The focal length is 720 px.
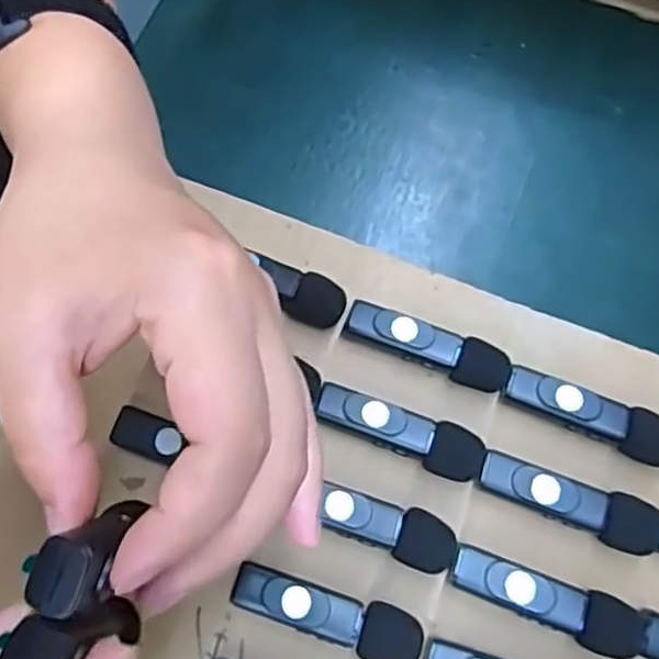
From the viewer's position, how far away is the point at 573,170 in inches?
13.76

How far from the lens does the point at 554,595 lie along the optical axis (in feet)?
0.876

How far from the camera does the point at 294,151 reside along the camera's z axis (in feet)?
1.126

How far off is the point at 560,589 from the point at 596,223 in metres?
0.164

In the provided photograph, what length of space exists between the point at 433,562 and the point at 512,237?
15.2 centimetres

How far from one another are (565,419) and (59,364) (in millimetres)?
189

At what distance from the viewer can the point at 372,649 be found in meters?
0.263

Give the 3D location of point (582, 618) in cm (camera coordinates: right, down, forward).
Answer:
(8.5, 9.7, 26.7)

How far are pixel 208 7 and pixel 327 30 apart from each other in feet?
0.211

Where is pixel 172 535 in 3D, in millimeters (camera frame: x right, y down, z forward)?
(-35, 44, 161)

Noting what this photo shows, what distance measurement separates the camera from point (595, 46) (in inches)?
14.30

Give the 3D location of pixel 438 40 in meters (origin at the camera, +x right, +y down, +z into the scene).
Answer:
(0.055, -0.151, 0.364)

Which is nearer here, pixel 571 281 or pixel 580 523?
pixel 580 523

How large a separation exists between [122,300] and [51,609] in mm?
67

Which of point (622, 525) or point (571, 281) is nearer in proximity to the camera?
point (622, 525)

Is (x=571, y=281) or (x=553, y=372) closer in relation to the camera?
(x=553, y=372)

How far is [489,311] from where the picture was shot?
0.304m

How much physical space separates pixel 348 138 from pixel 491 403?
0.143m

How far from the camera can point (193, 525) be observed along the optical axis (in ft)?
0.527

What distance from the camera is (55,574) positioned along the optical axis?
15.6 centimetres

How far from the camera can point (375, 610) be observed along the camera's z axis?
0.872 feet
